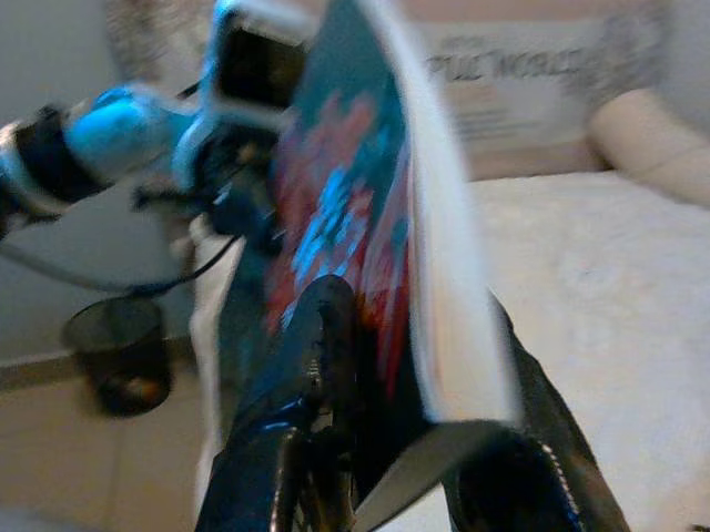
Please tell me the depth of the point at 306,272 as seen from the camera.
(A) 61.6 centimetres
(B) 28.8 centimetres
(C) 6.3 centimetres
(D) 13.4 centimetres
D
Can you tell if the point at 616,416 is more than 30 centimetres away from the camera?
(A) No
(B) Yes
B
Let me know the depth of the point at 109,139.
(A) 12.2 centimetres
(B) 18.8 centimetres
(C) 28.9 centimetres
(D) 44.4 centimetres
C
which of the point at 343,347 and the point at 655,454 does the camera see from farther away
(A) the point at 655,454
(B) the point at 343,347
A
